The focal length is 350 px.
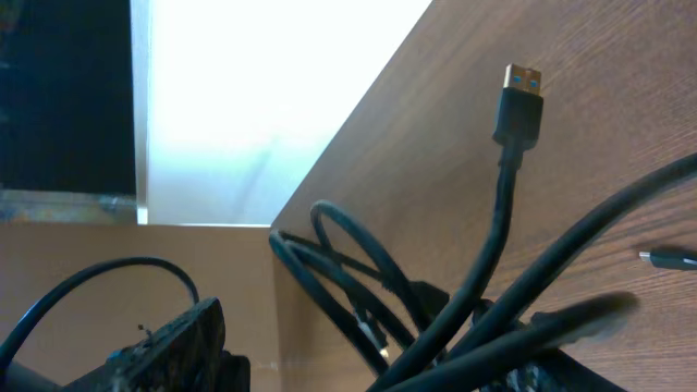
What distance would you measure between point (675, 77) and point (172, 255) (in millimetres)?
1056

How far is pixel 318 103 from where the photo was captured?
68.6 cm

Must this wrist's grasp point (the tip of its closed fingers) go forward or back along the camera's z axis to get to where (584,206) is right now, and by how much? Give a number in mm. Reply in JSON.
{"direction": "forward", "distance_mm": 216}

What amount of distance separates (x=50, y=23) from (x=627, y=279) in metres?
0.958

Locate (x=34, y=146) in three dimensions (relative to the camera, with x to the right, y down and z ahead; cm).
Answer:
(-78.2, -12.1, 88.0)

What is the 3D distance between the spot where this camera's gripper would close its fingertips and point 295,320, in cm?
86.9

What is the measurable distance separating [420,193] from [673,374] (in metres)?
0.316

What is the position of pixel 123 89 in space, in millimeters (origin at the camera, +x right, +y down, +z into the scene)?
(-504, -238, 795)

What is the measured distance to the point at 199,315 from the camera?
0.081m

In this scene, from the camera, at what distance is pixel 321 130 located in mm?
762

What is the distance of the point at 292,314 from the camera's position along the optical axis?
0.933 meters

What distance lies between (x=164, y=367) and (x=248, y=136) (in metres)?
0.717

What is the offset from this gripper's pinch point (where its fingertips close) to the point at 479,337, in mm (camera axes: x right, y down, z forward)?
(32, -1, -12)

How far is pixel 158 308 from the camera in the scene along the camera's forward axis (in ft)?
2.946

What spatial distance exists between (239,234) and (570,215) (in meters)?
0.961

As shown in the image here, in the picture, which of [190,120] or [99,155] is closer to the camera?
[190,120]

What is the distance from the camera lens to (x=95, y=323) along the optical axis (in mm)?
823

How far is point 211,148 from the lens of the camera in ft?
2.495

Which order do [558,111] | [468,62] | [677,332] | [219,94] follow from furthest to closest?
[219,94] → [468,62] → [558,111] → [677,332]

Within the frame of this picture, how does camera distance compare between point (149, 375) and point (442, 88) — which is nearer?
point (149, 375)

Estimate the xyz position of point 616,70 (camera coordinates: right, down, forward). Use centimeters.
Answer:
(23.0, -10.5, 29.6)

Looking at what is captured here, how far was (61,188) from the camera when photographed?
3.314 ft

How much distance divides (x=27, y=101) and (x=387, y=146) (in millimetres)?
815

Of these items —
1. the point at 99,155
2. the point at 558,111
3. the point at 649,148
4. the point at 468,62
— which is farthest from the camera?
the point at 99,155

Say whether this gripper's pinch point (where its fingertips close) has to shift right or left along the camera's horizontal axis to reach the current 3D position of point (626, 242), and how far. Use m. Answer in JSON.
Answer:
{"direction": "right", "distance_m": 0.225}

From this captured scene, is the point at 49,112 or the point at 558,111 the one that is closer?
the point at 558,111

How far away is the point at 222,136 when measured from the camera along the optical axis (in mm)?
732
